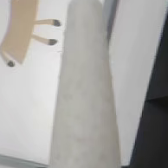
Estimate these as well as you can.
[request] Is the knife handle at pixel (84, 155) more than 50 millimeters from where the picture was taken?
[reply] Yes.
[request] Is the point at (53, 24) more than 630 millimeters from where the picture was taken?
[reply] No.
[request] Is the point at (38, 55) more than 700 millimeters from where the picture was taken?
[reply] No.
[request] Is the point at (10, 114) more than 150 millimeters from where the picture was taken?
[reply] Yes.
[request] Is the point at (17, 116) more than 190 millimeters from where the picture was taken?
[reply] Yes.
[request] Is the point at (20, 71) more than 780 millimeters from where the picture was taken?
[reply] No.
